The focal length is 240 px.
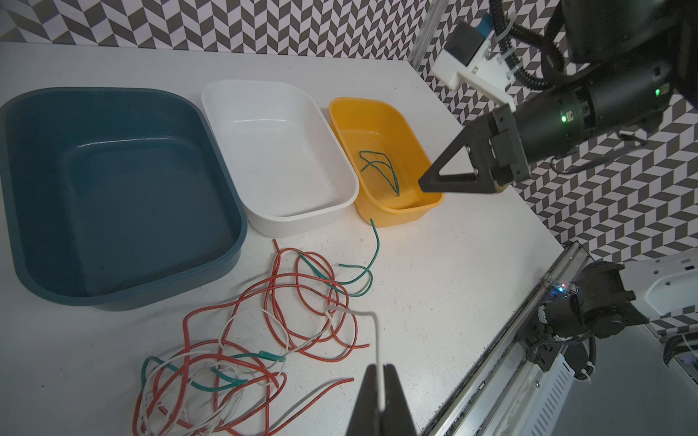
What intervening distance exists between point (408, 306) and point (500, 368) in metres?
0.167

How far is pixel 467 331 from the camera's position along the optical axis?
1.297ft

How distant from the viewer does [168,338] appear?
0.255 metres

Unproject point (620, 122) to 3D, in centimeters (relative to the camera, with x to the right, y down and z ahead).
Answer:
(19.7, -8.2, 19.3)

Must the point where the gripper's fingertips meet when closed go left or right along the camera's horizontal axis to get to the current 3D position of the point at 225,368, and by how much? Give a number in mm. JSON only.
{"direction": "left", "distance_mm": 155}

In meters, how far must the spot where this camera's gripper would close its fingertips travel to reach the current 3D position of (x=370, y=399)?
0.024

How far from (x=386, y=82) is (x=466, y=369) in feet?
2.271

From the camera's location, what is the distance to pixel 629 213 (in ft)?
1.801

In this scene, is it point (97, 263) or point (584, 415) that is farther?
point (584, 415)

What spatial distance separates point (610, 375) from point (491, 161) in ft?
1.639

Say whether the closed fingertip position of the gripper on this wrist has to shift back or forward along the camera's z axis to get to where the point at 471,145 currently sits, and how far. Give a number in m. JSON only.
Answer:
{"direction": "forward", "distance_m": 0.133}

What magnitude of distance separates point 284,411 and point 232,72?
0.568m

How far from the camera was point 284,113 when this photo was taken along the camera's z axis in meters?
0.451

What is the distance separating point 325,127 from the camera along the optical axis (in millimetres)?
390

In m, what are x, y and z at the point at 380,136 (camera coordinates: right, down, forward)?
(0.022, -0.198, 0.541)

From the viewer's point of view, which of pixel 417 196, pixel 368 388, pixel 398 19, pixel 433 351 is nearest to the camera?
pixel 368 388

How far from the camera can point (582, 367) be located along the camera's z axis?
1.383 ft

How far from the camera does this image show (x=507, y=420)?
1.106 feet

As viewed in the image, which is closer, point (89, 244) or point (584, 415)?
point (89, 244)

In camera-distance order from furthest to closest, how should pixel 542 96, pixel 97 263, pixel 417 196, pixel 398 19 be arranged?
1. pixel 398 19
2. pixel 417 196
3. pixel 97 263
4. pixel 542 96

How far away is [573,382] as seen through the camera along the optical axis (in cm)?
40.6

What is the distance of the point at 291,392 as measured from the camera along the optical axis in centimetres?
27.3

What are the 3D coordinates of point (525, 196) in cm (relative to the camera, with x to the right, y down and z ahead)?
(43.6, -9.6, 69.1)

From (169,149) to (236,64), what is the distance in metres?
0.267

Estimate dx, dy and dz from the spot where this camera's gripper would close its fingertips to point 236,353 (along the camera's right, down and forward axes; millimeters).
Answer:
(-150, 75, 177)

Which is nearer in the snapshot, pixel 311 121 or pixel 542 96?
pixel 542 96

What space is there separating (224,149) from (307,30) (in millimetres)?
397
